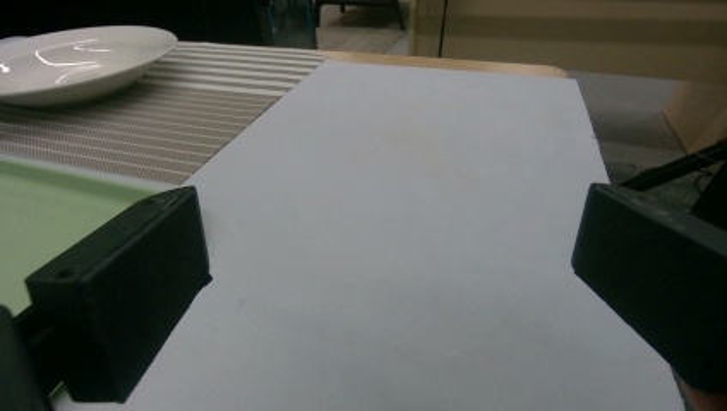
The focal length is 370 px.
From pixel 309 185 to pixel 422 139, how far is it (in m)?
0.100

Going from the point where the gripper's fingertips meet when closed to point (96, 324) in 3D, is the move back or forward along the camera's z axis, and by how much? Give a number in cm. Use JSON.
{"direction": "back", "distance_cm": 5.3}

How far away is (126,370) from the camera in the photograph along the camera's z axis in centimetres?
6.5

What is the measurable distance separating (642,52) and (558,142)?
4.554ft

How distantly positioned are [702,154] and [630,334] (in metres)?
1.397

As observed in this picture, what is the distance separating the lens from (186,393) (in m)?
0.144

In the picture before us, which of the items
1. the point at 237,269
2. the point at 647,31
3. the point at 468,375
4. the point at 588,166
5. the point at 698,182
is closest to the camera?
the point at 468,375

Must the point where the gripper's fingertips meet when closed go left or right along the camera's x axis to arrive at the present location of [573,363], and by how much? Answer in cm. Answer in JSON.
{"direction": "right", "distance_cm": 7.4}

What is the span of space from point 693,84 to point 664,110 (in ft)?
0.750

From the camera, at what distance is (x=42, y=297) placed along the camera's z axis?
5.7 centimetres

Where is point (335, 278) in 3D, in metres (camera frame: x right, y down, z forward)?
(-0.014, 0.037, 0.186)

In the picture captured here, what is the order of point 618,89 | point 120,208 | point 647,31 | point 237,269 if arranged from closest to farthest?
point 237,269, point 120,208, point 647,31, point 618,89

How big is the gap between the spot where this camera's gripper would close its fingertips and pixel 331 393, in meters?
0.075

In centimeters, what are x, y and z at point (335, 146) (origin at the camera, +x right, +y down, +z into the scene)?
(-2.1, -4.5, 28.8)

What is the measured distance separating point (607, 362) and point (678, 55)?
159.6 centimetres

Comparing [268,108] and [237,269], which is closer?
[237,269]

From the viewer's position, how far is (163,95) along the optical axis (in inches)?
14.83

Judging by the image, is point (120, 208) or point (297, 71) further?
point (297, 71)

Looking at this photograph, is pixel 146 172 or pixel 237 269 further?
pixel 146 172

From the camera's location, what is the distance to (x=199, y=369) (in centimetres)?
15.2

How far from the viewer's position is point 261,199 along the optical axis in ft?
0.783

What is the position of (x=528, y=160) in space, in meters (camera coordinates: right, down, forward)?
(0.117, -0.032, 0.263)

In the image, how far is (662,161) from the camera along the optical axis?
1.522m

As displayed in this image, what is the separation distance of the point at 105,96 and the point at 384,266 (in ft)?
1.136

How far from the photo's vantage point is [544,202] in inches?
8.85

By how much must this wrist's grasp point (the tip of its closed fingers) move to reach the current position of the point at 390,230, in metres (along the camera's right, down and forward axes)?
(0.007, 0.008, 0.100)

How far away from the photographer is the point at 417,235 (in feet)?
0.681
